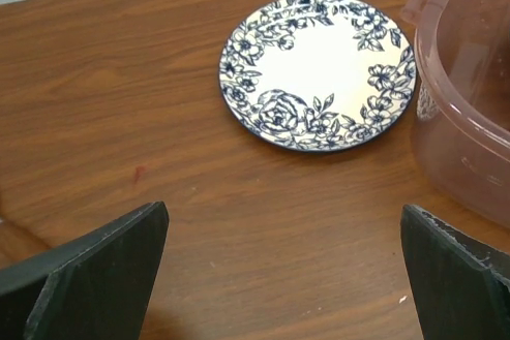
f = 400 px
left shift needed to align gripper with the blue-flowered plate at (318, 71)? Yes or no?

No.

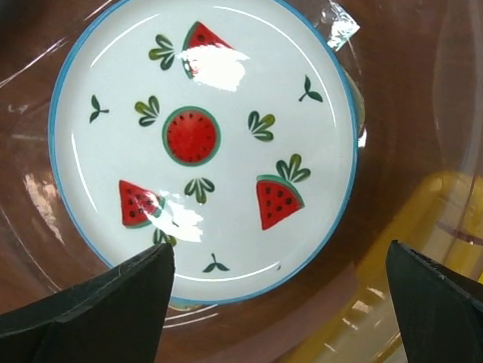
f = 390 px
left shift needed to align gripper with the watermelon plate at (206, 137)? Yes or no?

Yes.

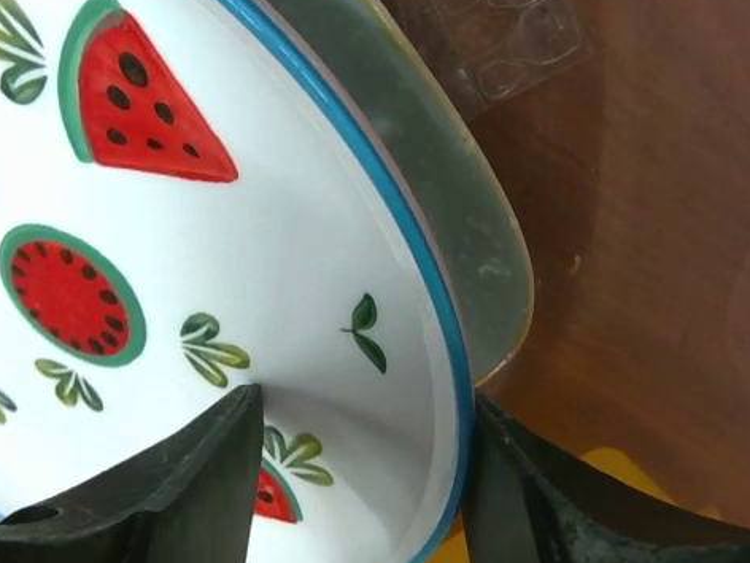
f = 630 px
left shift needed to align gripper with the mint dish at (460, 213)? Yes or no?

No.

